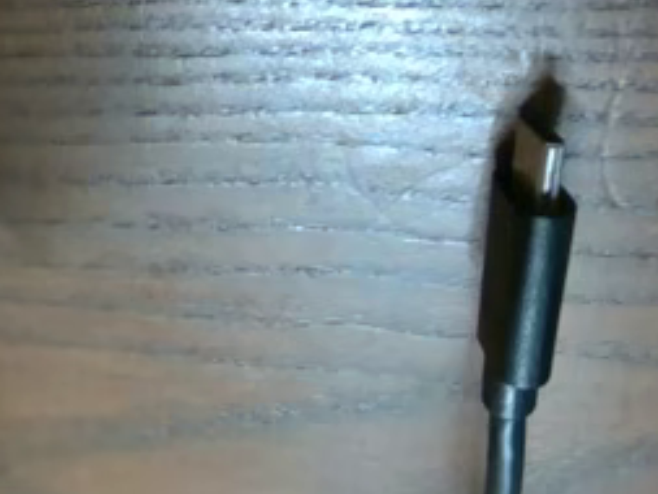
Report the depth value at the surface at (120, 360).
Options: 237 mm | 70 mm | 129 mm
129 mm
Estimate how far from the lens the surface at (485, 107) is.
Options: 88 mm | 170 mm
88 mm
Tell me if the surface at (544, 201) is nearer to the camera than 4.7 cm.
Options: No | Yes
No
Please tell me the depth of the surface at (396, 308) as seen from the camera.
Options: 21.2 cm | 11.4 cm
11.4 cm
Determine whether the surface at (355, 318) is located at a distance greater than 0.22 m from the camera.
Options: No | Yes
No
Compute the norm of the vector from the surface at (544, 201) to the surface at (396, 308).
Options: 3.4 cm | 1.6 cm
3.4 cm
